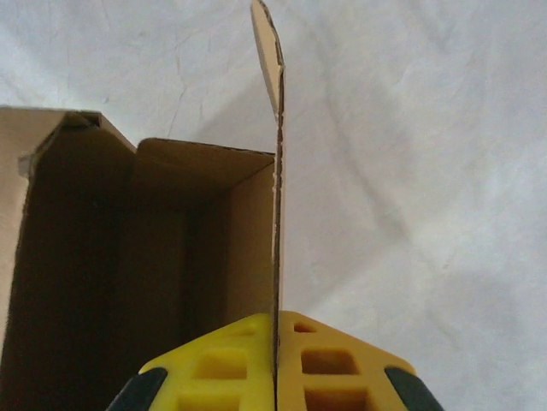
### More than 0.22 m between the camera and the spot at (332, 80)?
yes

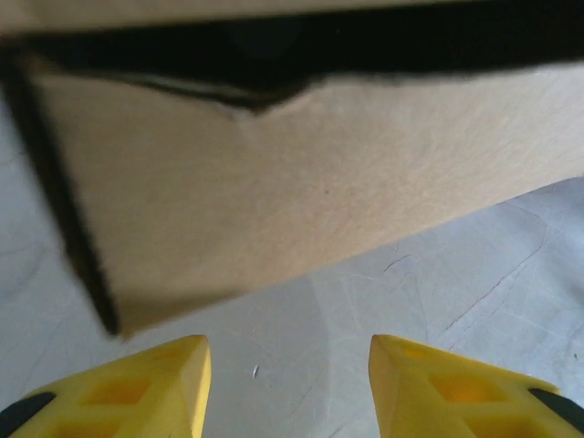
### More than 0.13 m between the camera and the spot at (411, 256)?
yes

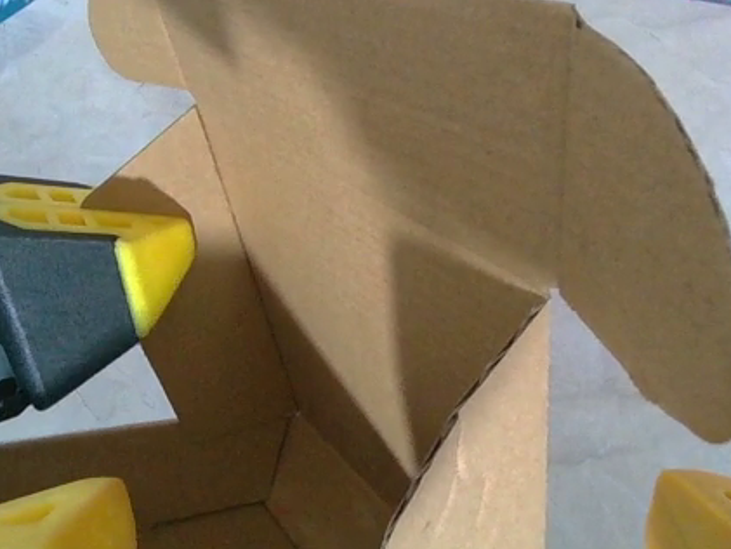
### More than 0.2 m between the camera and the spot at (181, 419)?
yes

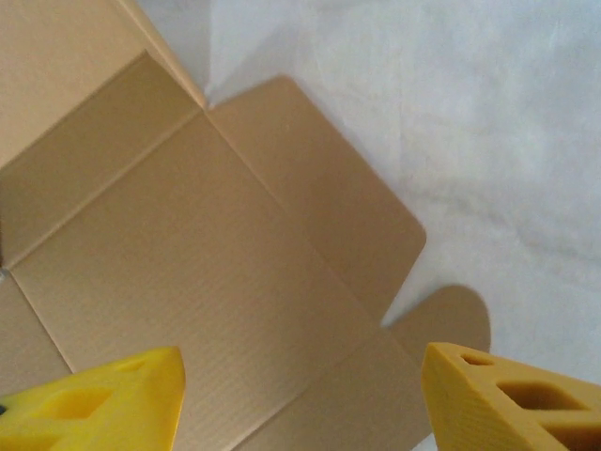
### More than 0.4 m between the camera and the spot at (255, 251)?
no

